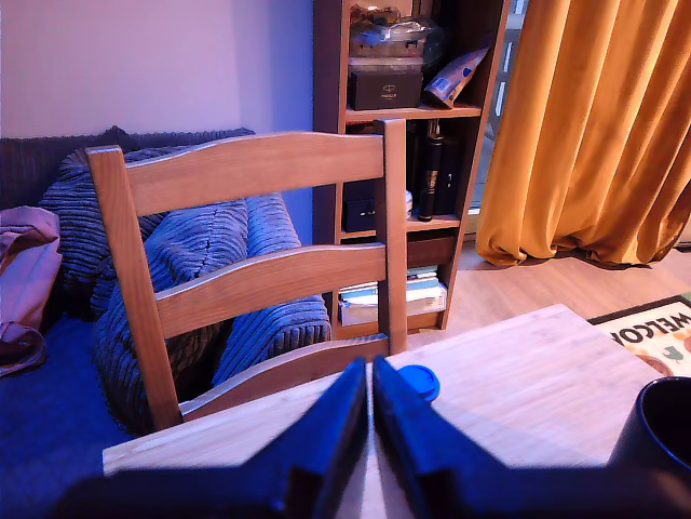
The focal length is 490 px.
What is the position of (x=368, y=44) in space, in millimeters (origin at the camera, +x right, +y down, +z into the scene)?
(44, -488, 1092)

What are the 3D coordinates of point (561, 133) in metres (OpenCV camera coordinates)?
(0.683, -0.417, 1.572)

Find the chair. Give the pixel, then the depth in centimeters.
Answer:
[249,271], 53.0 centimeters

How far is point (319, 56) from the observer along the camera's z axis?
1.203m

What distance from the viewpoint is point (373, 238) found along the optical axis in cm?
135.0

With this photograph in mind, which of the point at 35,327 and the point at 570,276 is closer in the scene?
the point at 35,327

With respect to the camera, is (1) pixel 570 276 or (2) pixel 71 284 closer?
(2) pixel 71 284

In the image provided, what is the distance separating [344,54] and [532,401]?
2.881ft

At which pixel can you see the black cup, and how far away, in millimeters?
(661, 425), 311 millimeters

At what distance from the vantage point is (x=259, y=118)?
1318 mm

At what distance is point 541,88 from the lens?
1444 millimetres

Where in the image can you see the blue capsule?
(418,381)

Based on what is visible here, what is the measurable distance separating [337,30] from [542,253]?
1.256 meters

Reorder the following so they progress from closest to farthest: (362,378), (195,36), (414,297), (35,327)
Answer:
(362,378) < (35,327) < (195,36) < (414,297)

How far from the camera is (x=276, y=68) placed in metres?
1.261

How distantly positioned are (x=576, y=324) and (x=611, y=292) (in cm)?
150.6

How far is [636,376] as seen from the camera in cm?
43.3

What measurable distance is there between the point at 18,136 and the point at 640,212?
196.8 centimetres

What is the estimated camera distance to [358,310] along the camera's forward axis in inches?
56.07

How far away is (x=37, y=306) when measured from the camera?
2.987ft
